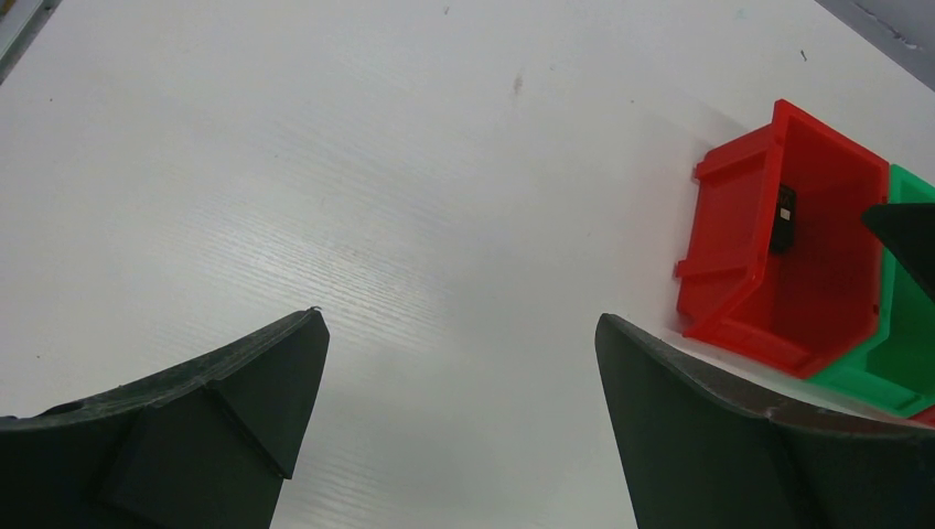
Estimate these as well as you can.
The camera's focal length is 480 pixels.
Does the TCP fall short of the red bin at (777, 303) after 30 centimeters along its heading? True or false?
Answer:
False
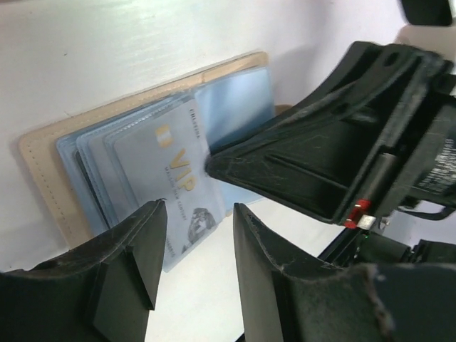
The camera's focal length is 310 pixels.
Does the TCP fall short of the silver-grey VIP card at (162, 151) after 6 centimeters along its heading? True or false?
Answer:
False
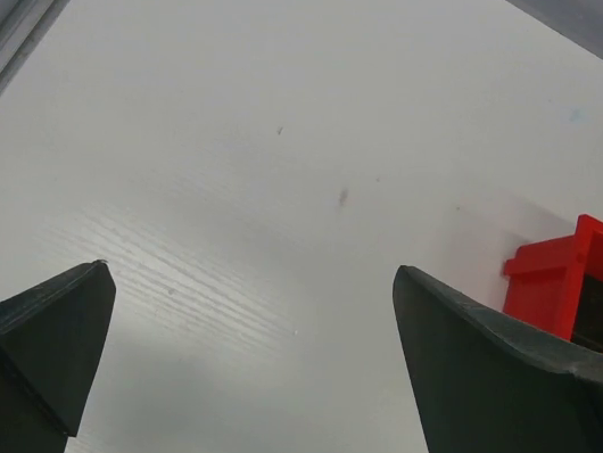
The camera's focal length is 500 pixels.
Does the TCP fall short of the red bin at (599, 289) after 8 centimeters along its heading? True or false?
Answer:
True
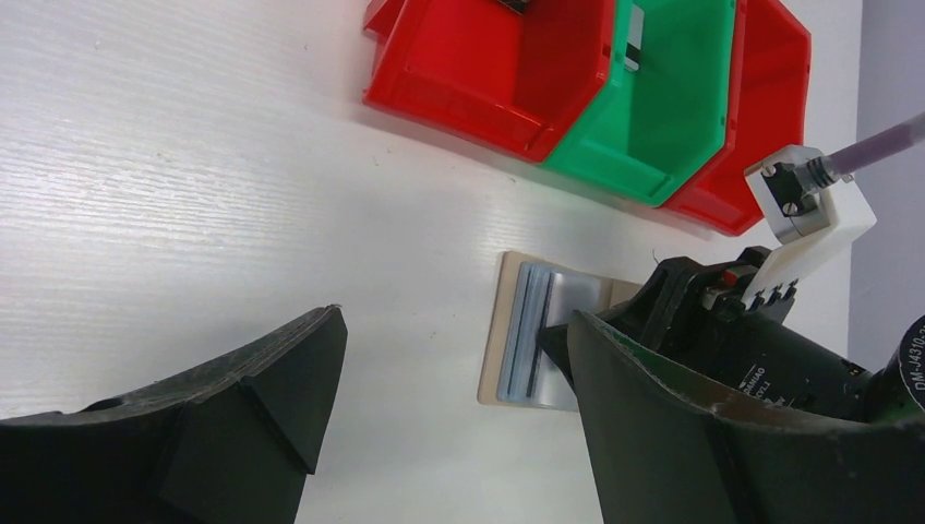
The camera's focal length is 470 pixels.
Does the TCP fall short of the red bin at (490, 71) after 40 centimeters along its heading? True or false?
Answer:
False
